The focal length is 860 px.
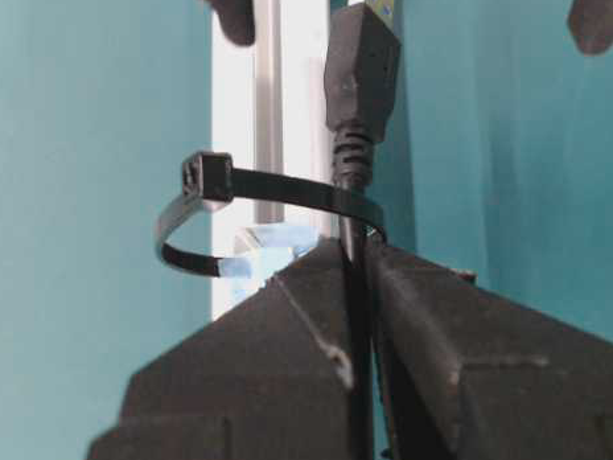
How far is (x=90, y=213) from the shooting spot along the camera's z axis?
0.228 meters

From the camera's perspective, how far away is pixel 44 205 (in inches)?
9.00

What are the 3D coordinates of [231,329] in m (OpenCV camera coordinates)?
(-0.008, 0.011, 0.096)

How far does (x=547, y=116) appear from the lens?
0.235m

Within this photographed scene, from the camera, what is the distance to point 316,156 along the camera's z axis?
207mm

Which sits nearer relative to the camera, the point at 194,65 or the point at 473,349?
the point at 473,349

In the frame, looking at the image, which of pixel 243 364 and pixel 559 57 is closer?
pixel 243 364

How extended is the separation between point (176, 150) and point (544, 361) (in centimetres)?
16.3

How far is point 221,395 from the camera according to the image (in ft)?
0.249

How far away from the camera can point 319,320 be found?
0.099m

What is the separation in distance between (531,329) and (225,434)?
3.9cm

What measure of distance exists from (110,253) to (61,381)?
3.5 centimetres

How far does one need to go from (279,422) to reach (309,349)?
0.017m

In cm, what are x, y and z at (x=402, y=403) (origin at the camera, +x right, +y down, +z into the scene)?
(1.3, 2.3, 11.3)

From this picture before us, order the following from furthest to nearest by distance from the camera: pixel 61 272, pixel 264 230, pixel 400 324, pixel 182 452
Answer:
pixel 61 272 > pixel 264 230 > pixel 400 324 > pixel 182 452

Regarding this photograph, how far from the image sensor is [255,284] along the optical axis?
187 millimetres

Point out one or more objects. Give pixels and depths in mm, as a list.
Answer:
- plug (363, 53): 167 mm

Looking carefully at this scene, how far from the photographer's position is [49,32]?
0.242 m
